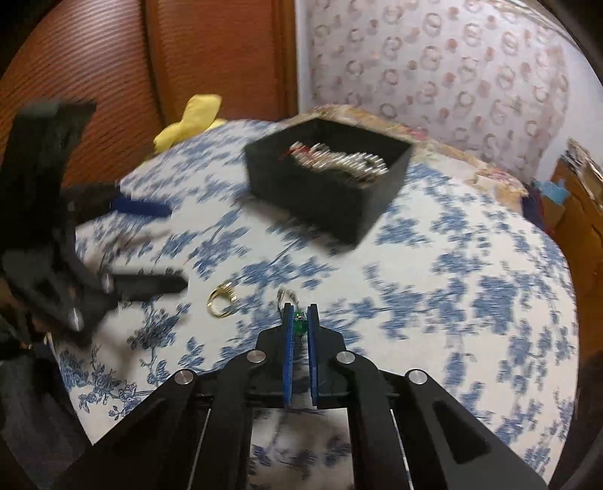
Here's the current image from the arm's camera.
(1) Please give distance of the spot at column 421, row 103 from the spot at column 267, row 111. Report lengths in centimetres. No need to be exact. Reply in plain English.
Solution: About 129 cm apart.
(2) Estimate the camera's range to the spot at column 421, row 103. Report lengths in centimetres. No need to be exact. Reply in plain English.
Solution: Looks like 142 cm.
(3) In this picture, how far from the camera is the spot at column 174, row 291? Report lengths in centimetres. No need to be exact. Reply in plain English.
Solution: Depth: 12 cm.
